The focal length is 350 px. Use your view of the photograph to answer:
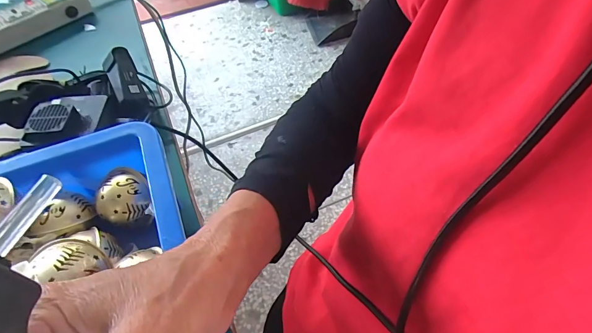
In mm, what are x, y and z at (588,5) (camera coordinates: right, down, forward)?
(111, -61, 132)

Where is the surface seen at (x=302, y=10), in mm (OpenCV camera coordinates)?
(30, -781, 1729)

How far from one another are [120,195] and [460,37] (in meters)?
0.284

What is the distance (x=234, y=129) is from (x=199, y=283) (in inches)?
50.08

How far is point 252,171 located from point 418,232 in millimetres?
113

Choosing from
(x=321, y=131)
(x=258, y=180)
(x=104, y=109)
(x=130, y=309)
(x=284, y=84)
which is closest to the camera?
(x=130, y=309)

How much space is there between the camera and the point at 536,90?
0.476 feet

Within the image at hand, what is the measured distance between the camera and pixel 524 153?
0.147 metres

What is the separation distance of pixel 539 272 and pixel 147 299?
16.7cm

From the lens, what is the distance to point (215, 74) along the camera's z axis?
62.25 inches

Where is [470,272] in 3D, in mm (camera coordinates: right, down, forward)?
(89, 54, 178)

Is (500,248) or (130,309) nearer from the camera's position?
(130,309)

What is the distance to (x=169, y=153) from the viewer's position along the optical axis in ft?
1.338

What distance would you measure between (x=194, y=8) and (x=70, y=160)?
1.718m

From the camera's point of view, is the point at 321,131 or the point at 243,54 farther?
the point at 243,54

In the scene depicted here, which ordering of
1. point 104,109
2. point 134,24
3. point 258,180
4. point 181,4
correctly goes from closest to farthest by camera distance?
point 258,180, point 104,109, point 134,24, point 181,4

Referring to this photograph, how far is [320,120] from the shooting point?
0.284 meters

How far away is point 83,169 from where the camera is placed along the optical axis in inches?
12.56

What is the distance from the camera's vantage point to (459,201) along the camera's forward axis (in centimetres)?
17.5

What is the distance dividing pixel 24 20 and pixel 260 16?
1412 mm

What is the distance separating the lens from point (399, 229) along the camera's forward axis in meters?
0.207

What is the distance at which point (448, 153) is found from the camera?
0.179 metres

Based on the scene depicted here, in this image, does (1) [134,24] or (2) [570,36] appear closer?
(2) [570,36]
